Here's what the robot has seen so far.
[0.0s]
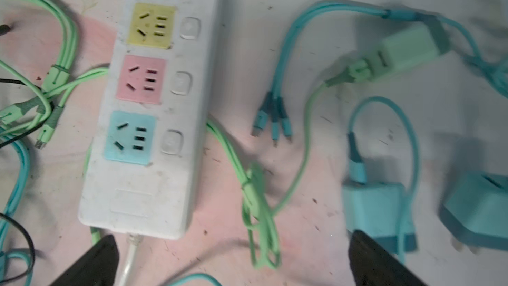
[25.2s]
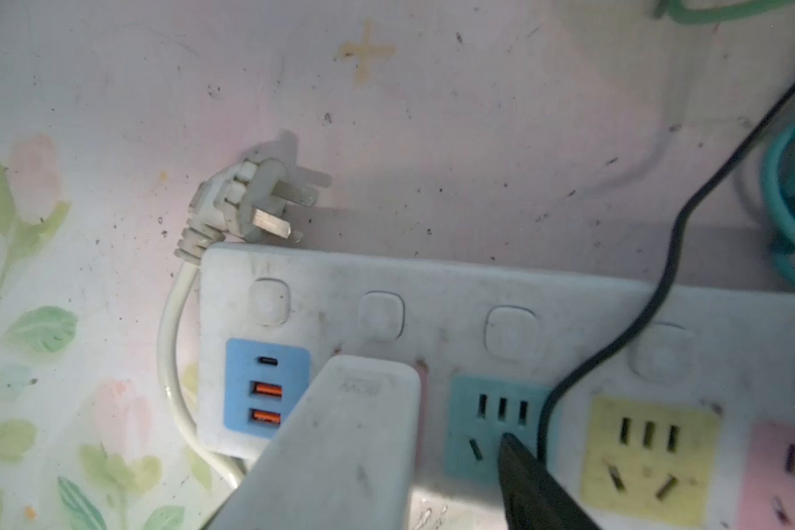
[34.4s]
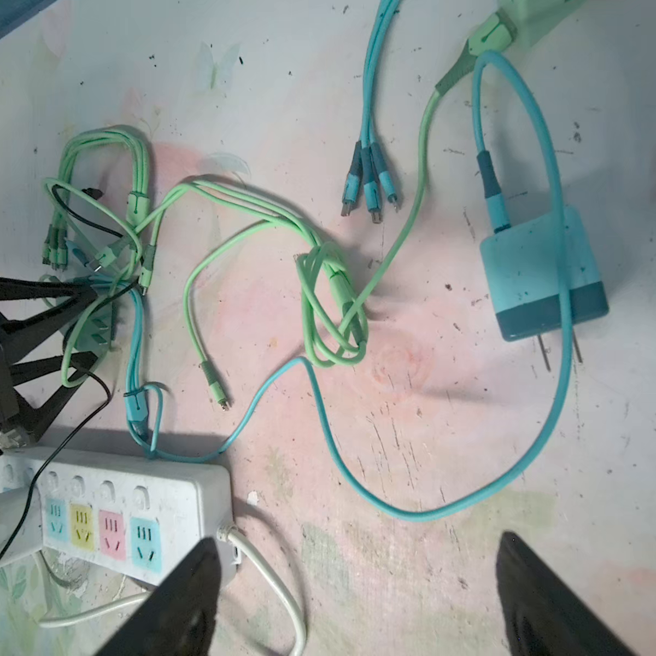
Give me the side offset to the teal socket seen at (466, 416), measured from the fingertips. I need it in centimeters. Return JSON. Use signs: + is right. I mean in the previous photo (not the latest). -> {"right_cm": 2.5}
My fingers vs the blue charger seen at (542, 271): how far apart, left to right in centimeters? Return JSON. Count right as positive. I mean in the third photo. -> {"right_cm": 7.9}
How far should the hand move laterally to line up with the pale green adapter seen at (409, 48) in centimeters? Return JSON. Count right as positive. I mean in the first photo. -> {"right_cm": 13.3}
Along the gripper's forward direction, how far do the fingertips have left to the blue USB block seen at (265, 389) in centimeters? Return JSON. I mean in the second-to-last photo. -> {"estimate_cm": 2.4}
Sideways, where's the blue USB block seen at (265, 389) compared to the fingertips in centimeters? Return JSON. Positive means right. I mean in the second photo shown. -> {"right_cm": -4.7}
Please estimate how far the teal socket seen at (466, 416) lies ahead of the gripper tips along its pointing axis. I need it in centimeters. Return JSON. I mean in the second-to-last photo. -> {"estimate_cm": 0.8}
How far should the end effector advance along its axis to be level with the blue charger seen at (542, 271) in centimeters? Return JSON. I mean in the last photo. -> {"estimate_cm": 8.6}
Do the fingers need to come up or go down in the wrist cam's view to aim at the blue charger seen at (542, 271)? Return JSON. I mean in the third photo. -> {"estimate": "up"}
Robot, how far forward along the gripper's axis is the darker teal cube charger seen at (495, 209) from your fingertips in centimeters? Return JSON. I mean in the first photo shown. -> {"estimate_cm": 4.8}
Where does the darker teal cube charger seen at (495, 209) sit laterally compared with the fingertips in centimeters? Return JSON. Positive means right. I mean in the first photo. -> {"right_cm": 18.0}
